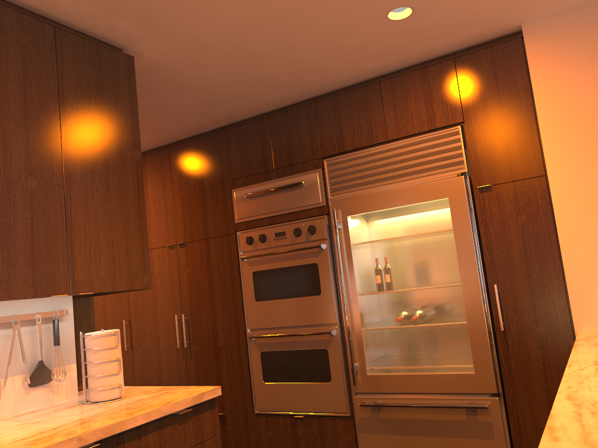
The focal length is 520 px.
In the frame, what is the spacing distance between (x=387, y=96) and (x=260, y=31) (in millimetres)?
1021

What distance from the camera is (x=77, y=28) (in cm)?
238

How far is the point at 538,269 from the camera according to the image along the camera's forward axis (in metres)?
2.78

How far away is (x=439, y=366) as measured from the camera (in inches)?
119

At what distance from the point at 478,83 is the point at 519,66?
0.75ft

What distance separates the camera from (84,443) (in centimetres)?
166

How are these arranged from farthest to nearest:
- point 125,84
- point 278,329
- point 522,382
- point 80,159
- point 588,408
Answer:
point 278,329 → point 522,382 → point 125,84 → point 80,159 → point 588,408

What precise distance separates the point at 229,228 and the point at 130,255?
4.88 feet

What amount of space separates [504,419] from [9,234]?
259 centimetres

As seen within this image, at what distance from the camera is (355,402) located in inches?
128

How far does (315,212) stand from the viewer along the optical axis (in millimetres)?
3503

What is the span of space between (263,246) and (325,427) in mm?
1284

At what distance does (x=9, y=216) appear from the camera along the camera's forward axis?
1941 millimetres

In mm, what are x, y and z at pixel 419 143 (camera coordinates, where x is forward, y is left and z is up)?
(3168, -734, 495)

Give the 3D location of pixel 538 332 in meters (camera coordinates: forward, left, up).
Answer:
(2.77, -1.28, -0.58)

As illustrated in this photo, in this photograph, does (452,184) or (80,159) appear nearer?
(80,159)

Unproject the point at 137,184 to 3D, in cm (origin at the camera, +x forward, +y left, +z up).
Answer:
(251, 78, 19)

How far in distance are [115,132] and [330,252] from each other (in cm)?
158

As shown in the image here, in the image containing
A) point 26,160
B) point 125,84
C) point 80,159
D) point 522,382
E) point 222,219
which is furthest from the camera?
point 222,219

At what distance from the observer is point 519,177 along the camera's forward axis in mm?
2856

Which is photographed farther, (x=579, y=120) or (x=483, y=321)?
(x=483, y=321)

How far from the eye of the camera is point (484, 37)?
2.96 meters

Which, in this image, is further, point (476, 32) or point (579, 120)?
point (476, 32)
